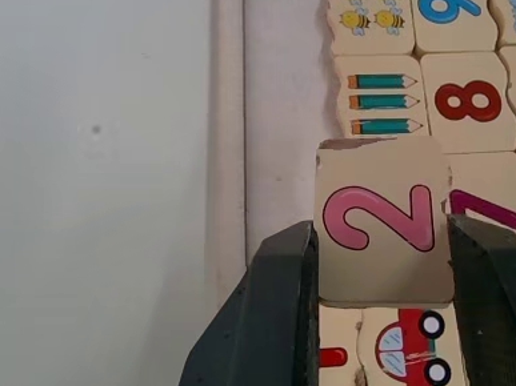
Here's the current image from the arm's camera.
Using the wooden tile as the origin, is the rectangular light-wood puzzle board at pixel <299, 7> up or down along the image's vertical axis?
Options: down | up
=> up
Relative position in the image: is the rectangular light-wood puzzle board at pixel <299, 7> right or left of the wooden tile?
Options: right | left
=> left
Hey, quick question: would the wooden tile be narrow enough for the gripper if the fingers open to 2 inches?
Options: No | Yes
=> Yes
